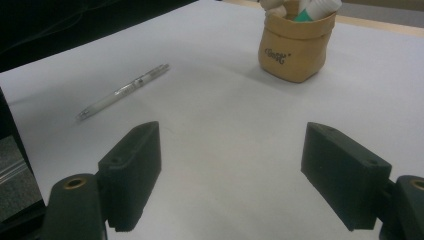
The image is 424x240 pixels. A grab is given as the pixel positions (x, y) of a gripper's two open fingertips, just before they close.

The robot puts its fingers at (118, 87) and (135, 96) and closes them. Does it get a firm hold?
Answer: Yes

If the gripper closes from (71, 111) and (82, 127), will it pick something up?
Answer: No

